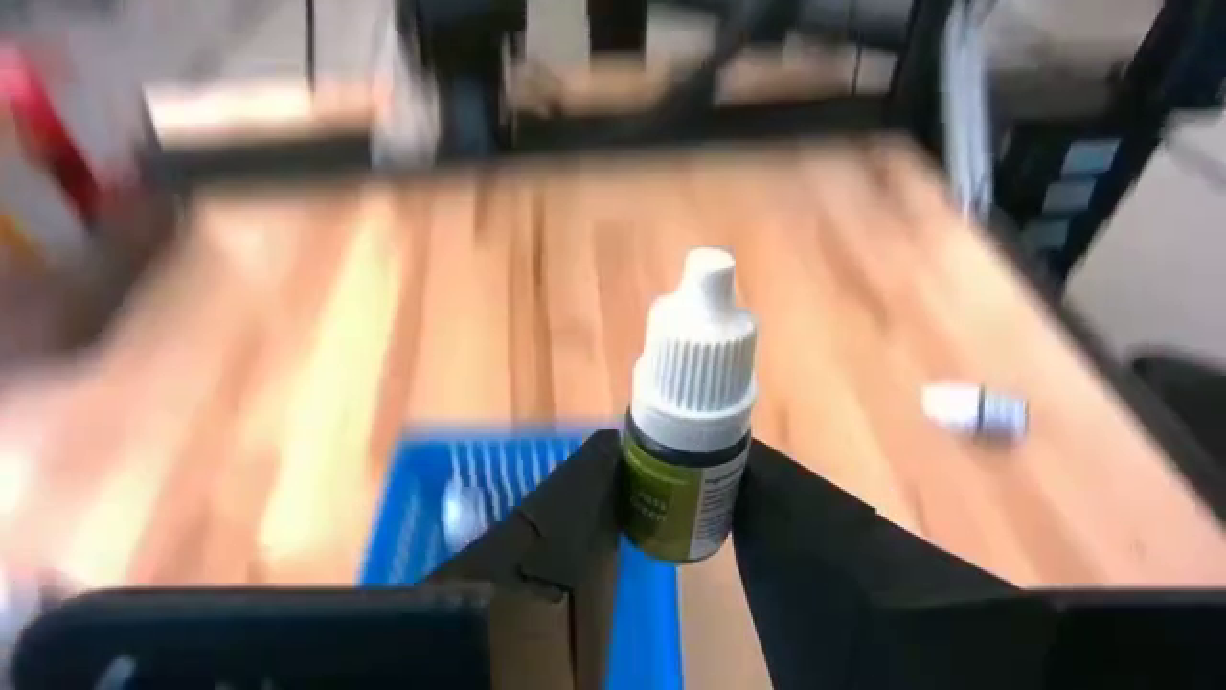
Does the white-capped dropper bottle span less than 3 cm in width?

yes

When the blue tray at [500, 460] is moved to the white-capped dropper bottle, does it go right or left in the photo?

right

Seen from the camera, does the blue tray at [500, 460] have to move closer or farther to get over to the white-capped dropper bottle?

closer

